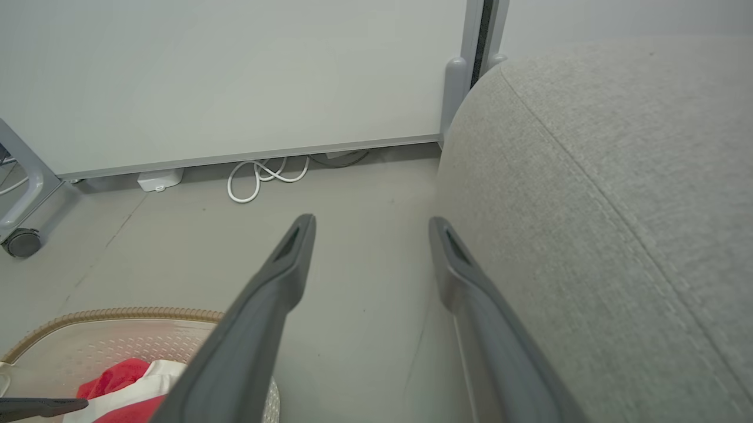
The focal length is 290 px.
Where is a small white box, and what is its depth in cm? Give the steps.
Position in the image: (157, 180)
Edge pixels: (139, 183), (181, 178)
Size in the image = sqrt((181 - 139)**2 + (183 - 178)**2) = 42 px
Actual size ~ 9.8 cm
Distance from the camera = focal length * actual size / size in the image = 290 * 9.8 / 42 = 67.7 cm
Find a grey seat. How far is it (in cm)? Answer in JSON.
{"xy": [595, 201], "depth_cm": 14.0}
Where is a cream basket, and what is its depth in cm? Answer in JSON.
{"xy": [87, 339], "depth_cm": 32.6}
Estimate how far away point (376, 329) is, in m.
0.44
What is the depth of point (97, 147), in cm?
61.4
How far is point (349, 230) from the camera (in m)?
0.58
